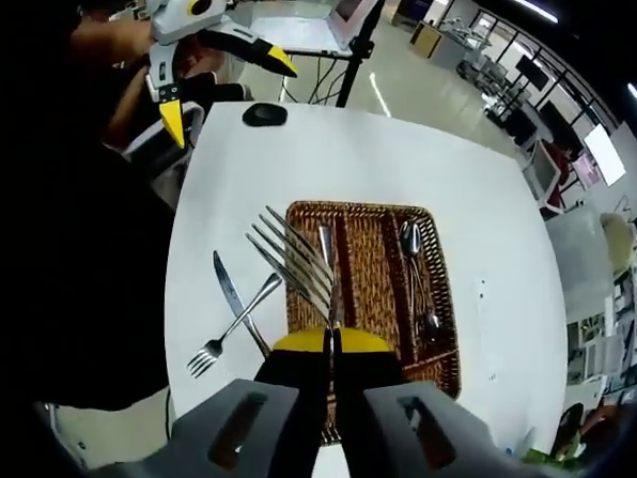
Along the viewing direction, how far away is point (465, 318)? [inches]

14.3

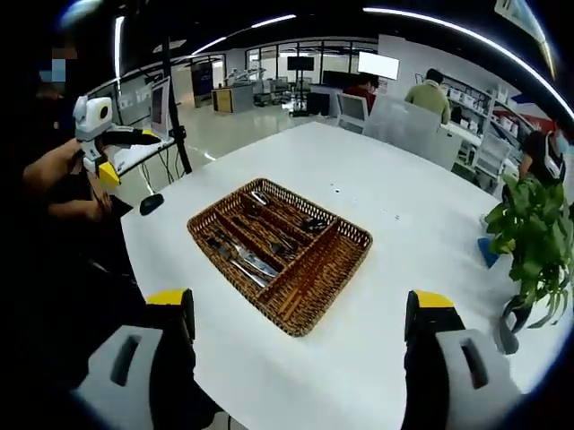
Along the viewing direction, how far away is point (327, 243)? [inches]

16.2

